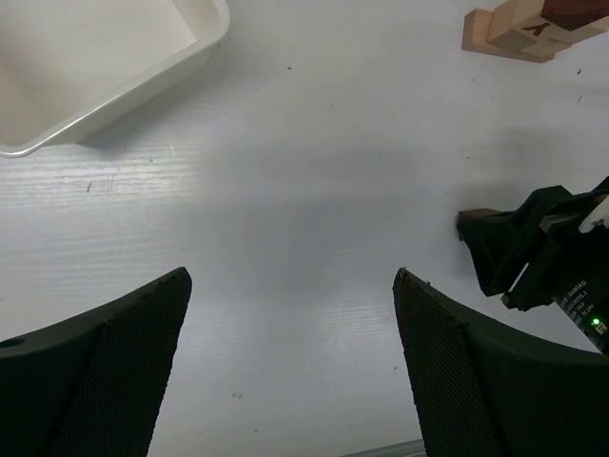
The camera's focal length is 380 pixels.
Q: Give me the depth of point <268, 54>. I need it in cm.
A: 29.6 cm
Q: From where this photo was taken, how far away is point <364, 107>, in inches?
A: 12.6 in
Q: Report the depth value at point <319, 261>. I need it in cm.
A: 33.1 cm
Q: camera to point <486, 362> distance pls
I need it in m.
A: 0.073 m
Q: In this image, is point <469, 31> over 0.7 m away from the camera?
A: no
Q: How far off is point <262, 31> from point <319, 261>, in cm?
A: 19.3 cm
